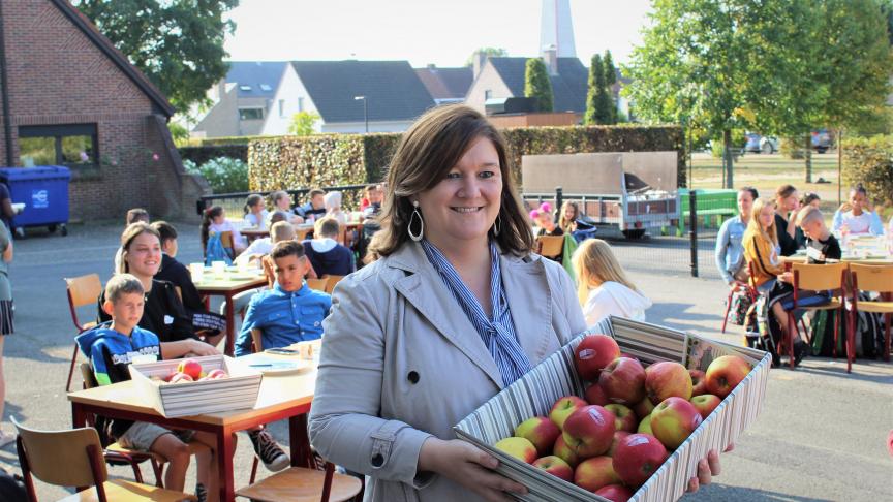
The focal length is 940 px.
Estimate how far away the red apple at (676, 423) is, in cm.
212.5
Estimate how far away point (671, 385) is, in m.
2.307
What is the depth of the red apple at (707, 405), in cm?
224.8
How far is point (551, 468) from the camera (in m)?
2.063
